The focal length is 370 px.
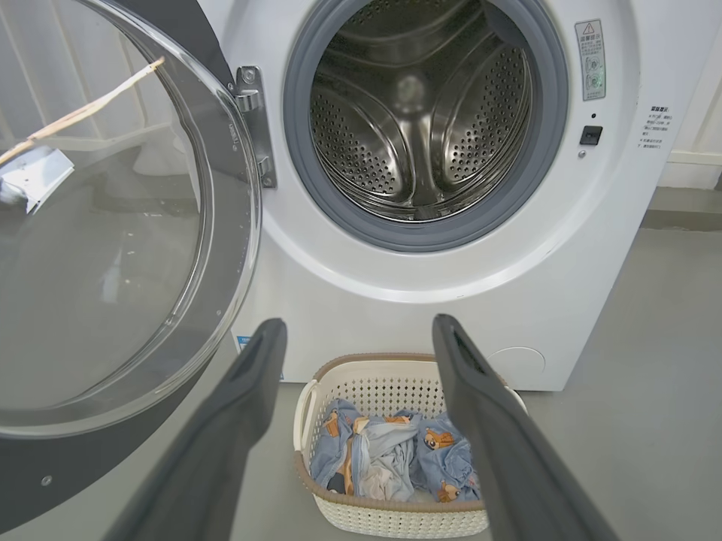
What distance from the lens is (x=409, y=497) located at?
49.4 centimetres

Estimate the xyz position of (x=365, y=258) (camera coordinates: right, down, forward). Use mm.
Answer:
(7, -16, 522)

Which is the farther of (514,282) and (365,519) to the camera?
(514,282)

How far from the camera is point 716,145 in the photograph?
1149 mm

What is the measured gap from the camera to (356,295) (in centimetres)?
54.1

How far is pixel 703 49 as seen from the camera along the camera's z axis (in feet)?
1.106

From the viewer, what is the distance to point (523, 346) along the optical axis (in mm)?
584

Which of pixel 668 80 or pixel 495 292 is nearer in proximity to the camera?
pixel 668 80

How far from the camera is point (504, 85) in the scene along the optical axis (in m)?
0.405

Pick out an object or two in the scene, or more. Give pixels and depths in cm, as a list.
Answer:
- white washing machine (566, 248): 47.6 cm
- light-blue clothes (393, 459): 51.8 cm
- cream basket (371, 379): 58.8 cm

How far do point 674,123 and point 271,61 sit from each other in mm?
433

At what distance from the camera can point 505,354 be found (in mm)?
594

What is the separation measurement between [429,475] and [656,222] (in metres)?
1.203

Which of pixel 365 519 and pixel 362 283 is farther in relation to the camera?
pixel 362 283

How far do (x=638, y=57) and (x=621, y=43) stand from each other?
2.2cm

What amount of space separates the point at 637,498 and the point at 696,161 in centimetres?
121.8

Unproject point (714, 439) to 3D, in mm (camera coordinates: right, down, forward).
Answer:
(567, 272, 570)

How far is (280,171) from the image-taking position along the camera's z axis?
451mm
